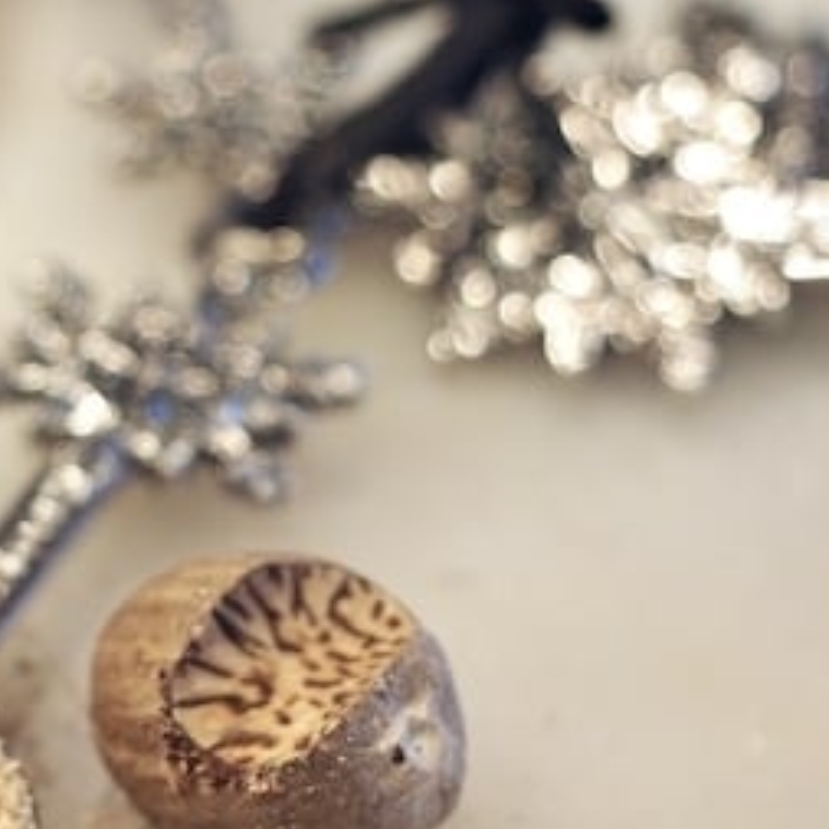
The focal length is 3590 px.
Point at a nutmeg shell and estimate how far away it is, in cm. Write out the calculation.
Pixel: (276, 715)
Edges: (96, 643), (460, 791)
Size in the image = sqrt((460 - 96)^2 + (791 - 643)^2) = 393 px
Actual size: about 2.5 cm
Depth = focal length * actual size / size in the image = 3590 * 2.5 / 393 = 22.8 cm
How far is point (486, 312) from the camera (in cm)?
28.1
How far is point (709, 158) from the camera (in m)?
0.291
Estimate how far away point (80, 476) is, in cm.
25.8
